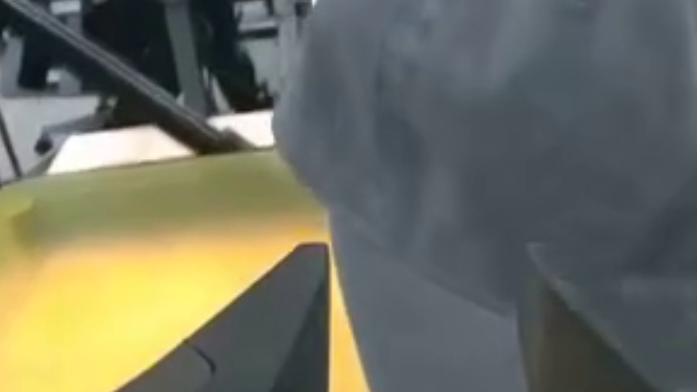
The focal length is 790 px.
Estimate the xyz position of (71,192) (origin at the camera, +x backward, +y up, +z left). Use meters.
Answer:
(-0.554, 0.003, 0.196)

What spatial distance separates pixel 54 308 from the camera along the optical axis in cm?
52.3

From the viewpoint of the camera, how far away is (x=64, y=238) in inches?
22.23

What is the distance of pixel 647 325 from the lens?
0.262ft

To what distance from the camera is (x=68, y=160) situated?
0.658 m

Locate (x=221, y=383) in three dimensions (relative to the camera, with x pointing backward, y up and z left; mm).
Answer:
(-68, -16, 11)

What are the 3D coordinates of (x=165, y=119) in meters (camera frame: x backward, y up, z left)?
(-0.547, 0.054, 0.128)

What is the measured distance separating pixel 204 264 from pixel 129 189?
0.252 ft

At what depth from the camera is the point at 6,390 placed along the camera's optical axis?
400mm

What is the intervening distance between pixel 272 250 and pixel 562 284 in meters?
0.462

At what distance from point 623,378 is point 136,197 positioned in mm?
516

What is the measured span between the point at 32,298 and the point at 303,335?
19.65 inches

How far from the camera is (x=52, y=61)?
1.755 ft

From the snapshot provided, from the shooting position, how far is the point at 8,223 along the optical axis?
53.6 cm

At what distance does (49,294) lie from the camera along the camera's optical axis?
53.9 cm

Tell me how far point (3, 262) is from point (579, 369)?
50.6 centimetres

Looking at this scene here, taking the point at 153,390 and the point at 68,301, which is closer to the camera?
the point at 153,390

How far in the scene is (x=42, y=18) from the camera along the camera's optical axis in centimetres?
51.5

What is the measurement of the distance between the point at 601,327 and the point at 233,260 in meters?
0.479
